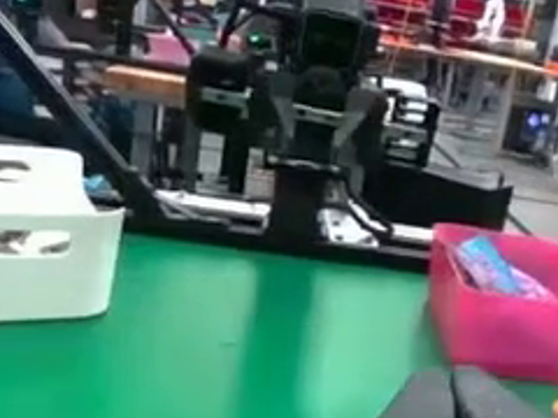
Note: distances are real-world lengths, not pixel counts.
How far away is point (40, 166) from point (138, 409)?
1.036ft

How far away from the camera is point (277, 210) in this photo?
30.75 inches

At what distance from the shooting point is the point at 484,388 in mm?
95

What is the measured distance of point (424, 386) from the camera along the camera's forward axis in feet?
0.321

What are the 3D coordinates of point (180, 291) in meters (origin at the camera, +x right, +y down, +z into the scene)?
(-0.081, 0.071, 0.647)

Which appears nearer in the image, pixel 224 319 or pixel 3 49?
pixel 224 319

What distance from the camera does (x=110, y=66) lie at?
247.0 cm

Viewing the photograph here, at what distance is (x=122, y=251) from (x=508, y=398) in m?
0.658

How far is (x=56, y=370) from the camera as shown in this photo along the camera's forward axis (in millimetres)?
489

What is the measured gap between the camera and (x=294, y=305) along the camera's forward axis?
65.0 centimetres

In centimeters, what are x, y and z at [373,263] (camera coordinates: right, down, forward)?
(10.1, 5.8, 79.2)

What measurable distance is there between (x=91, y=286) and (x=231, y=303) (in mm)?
124

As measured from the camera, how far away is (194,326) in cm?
58.1

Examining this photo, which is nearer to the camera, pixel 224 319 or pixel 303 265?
pixel 224 319

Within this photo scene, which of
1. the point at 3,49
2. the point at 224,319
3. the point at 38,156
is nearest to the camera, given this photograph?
the point at 224,319

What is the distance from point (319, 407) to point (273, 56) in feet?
0.844

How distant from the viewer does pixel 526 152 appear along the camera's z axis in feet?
15.470

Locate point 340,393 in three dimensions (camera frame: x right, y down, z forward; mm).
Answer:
(42, 125, 502)

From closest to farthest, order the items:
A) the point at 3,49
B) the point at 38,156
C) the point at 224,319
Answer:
the point at 224,319 → the point at 38,156 → the point at 3,49

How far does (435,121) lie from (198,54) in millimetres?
187

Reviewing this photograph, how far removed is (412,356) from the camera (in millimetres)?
578

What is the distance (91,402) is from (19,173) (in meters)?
0.301
